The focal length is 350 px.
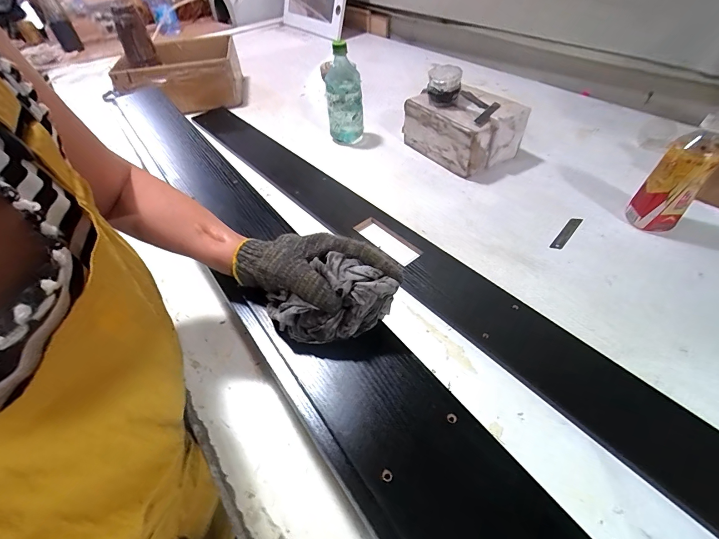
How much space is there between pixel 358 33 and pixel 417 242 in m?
1.326

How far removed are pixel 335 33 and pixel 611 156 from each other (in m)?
1.254

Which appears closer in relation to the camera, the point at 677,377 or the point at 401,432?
the point at 401,432

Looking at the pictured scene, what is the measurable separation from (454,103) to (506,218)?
0.287 meters

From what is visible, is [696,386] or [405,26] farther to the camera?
[405,26]

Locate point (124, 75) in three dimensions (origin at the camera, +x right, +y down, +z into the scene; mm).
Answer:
(-626, -517, 920)

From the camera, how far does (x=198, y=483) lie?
0.443 meters

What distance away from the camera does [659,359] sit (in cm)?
42.6

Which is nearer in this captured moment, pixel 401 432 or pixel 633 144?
pixel 401 432

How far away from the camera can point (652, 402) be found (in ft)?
1.294

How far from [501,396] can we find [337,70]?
72.1 cm

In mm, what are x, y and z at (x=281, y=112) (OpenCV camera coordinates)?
(-238, -479, 1051)

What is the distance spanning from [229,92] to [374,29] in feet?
2.692

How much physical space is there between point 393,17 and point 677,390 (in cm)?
151.5

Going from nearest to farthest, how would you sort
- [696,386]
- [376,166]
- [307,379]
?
1. [307,379]
2. [696,386]
3. [376,166]

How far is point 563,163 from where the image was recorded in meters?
0.732

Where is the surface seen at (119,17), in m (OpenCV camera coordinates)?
(-0.629, -0.660, 0.907)

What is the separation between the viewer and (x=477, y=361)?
44.1 cm

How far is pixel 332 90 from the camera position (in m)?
0.762

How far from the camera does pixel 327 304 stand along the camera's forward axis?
1.000 feet

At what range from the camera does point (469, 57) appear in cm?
114.2

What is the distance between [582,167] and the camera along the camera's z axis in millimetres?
714

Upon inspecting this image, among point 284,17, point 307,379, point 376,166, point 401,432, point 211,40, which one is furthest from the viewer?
point 284,17
